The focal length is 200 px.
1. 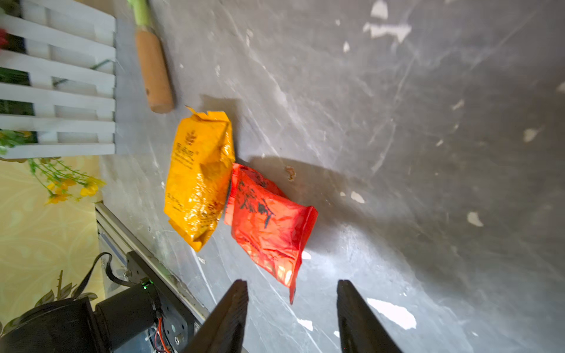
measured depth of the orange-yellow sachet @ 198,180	158 mm
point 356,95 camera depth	117 mm
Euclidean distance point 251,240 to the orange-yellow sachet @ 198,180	64 mm
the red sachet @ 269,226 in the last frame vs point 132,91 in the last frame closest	the red sachet @ 269,226 in the last frame
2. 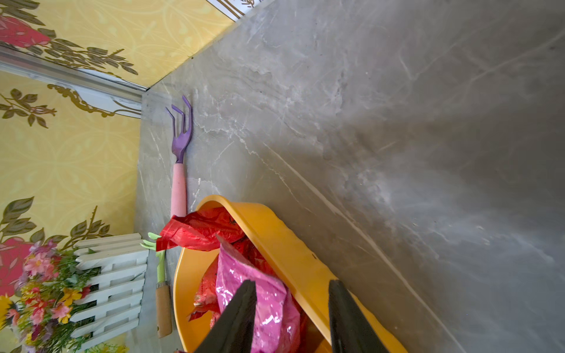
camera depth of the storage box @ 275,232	181 mm
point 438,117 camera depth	138 mm
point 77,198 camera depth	527 mm
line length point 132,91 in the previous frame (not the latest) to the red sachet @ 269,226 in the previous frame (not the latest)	307 mm
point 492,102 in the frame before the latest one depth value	86 mm
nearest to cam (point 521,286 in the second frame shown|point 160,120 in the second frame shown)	point 521,286 in the second frame shown
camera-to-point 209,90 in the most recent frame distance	344 mm
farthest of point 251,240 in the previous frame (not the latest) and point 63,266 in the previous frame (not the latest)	point 63,266 in the previous frame (not the latest)
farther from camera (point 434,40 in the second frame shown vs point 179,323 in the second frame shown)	point 179,323 in the second frame shown
